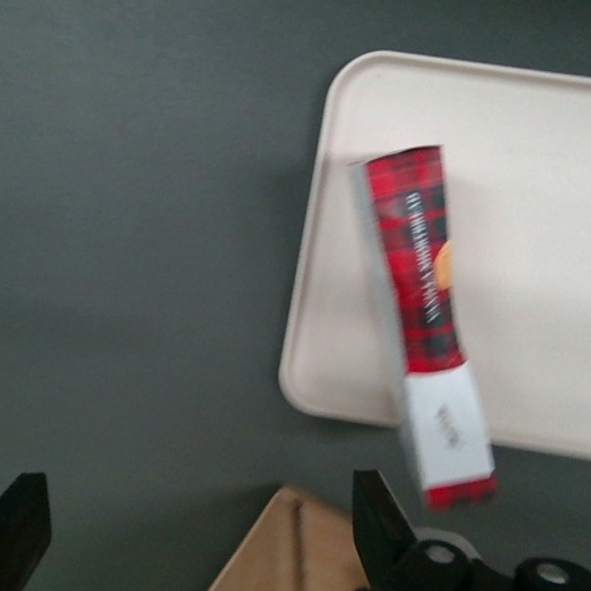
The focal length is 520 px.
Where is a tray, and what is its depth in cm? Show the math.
Location: (552, 155)
Opposite edges: (476, 378), (520, 70)
Size in pixels = √((520 − 476)² + (378 − 70)²) = 311 px
Actual size ≈ 21.4 cm
Distance from the camera = focal length × actual size / size in pixels = 520 × 21.4 / 311 = 35.8 cm
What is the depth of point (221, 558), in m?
0.46
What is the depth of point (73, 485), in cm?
45.5
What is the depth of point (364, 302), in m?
0.39
